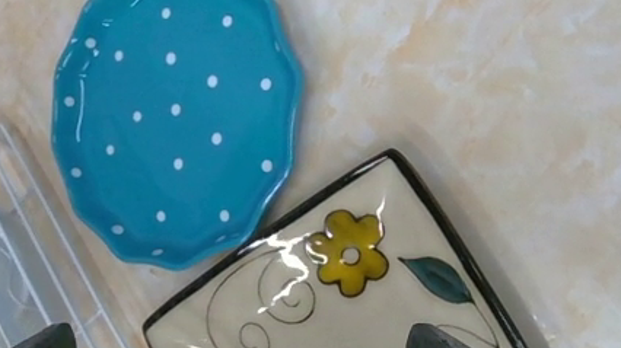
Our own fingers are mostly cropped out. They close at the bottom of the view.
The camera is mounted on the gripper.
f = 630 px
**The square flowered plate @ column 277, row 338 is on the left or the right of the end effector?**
right

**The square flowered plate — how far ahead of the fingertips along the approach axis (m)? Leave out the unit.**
0.126

